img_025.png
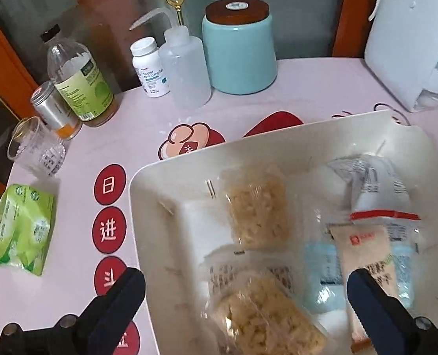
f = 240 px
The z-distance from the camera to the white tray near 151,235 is 21 cm.
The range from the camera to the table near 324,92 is 34 cm.
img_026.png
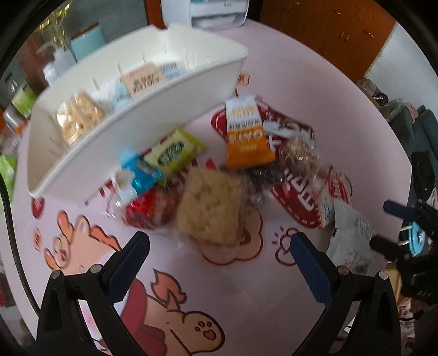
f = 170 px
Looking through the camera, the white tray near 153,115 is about 15 cm away.
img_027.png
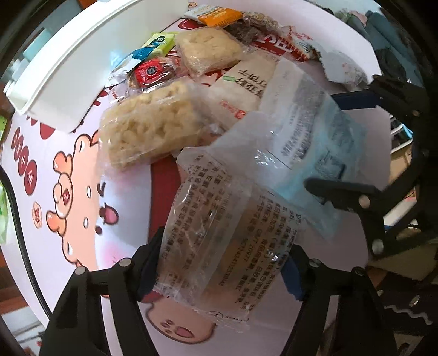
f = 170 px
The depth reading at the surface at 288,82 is 12 cm.
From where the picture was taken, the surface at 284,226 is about 8 cm away.
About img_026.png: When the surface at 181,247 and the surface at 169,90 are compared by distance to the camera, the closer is the surface at 169,90.
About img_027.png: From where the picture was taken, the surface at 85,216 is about 13 cm away.
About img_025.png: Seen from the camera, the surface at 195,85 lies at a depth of 33 cm.
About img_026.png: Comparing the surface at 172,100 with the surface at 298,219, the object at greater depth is the surface at 298,219.
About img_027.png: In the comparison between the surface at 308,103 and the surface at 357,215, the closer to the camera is the surface at 308,103.
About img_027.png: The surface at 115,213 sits 13 cm from the camera.
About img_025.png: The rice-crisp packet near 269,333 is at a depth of 15 cm.
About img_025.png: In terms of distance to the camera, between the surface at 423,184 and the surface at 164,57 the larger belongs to the surface at 164,57.
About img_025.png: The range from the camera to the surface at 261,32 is 27 cm.
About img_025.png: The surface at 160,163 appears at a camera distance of 21 cm.
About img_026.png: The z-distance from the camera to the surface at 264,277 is 16 cm.
